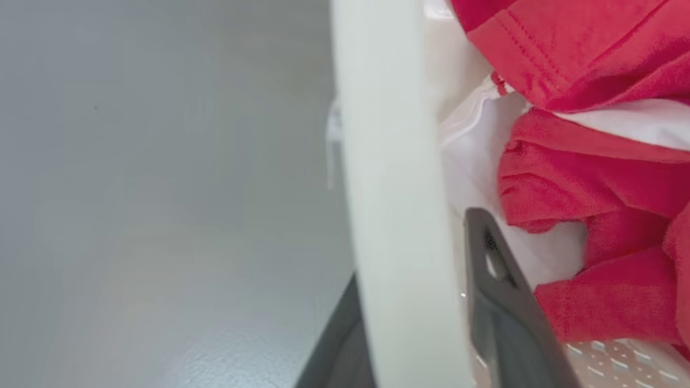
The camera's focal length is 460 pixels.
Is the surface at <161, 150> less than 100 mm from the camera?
nope
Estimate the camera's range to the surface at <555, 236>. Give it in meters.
around 0.178 m
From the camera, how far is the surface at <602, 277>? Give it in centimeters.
around 15.9 cm
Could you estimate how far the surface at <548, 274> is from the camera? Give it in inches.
around 7.1 in
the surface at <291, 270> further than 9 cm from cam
yep
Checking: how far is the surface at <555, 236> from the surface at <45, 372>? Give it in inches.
around 8.3 in
